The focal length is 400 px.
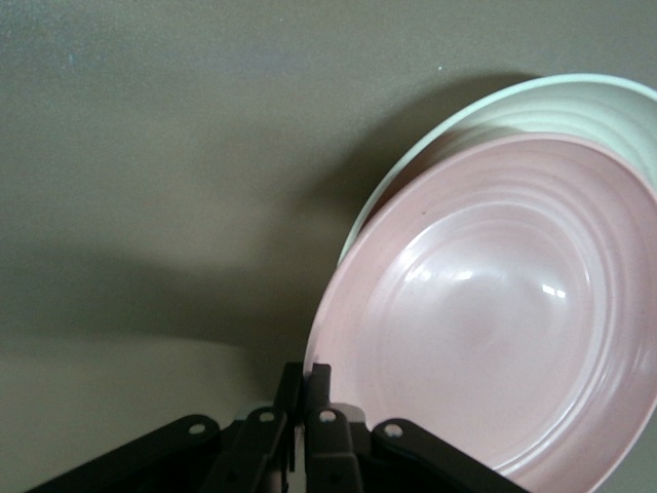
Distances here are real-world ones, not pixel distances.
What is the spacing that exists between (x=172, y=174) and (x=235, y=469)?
117 mm

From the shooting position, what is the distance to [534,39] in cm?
16.6

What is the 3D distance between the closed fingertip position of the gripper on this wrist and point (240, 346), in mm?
49

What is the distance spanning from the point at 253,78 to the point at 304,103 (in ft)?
0.071

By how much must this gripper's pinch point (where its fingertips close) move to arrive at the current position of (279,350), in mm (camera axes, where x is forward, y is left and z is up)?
(35, 16, 12)

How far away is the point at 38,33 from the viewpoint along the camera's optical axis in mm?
137

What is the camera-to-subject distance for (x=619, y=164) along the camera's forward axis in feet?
0.502

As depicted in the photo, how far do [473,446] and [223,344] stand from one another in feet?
0.426

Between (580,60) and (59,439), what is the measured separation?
304 mm

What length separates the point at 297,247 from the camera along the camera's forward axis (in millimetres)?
182

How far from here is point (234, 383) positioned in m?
0.203

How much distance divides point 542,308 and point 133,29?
200mm

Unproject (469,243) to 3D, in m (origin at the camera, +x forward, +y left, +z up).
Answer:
(0.163, -0.057, 0.003)

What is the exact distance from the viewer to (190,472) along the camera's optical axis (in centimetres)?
10.7

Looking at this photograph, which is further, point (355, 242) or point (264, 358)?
point (264, 358)

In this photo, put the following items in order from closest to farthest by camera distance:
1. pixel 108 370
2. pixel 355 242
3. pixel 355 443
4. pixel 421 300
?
pixel 355 443 → pixel 355 242 → pixel 421 300 → pixel 108 370

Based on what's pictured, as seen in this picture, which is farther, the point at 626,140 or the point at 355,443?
the point at 626,140

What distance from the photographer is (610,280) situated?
0.177m

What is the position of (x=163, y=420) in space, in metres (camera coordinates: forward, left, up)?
(0.204, 0.087, -0.087)

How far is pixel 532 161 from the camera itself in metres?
0.149

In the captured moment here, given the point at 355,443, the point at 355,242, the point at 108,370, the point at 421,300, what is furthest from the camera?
the point at 108,370

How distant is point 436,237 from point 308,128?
2.70 inches

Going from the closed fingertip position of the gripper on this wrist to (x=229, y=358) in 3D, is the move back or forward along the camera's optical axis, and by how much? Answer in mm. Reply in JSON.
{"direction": "forward", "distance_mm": 33}

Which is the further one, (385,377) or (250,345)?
(250,345)

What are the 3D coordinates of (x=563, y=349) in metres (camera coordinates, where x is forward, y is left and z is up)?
(0.185, -0.108, -0.046)

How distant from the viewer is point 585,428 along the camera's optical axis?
0.625ft

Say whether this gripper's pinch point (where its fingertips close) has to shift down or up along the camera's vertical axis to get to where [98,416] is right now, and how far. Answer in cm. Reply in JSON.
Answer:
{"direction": "down", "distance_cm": 2.0}
